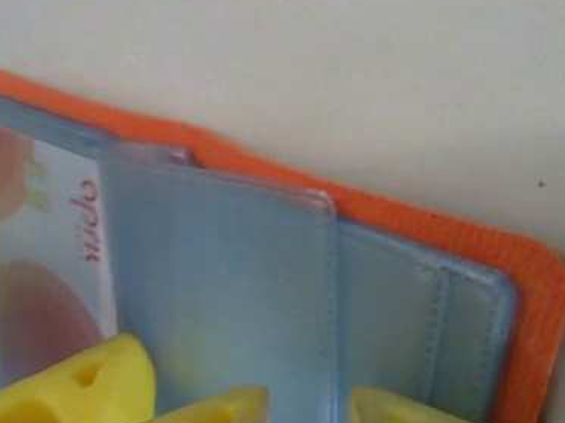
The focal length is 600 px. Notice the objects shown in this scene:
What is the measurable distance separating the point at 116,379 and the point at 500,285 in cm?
7.1

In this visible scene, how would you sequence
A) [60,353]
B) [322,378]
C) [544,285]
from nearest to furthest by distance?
[544,285] < [322,378] < [60,353]

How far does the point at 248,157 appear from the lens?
109 mm

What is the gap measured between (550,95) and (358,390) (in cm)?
4.9

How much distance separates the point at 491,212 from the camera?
8.6 centimetres

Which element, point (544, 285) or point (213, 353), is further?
point (213, 353)

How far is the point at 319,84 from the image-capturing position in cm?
9.8

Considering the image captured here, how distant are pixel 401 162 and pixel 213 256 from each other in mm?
38

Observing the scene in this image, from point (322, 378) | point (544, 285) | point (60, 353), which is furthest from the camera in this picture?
point (60, 353)

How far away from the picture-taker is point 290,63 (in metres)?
0.100

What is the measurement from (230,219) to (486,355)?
47 mm

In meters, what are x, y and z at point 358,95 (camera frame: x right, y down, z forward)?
(0.012, -0.018, 0.094)

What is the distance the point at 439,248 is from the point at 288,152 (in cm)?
3.2

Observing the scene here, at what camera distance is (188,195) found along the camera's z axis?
0.109m

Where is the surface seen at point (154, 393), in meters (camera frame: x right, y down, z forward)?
(-0.027, 0.038, 0.128)

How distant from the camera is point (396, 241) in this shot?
0.297ft

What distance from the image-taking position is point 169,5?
0.112 metres

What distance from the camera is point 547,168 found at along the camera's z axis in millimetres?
80

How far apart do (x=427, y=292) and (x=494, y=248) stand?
0.012m

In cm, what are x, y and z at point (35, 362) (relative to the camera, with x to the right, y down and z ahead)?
(-6.6, 4.0, 16.1)

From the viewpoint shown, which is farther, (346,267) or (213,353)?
(213,353)

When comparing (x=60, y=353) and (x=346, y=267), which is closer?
(x=346, y=267)

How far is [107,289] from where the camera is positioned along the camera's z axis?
0.131 meters
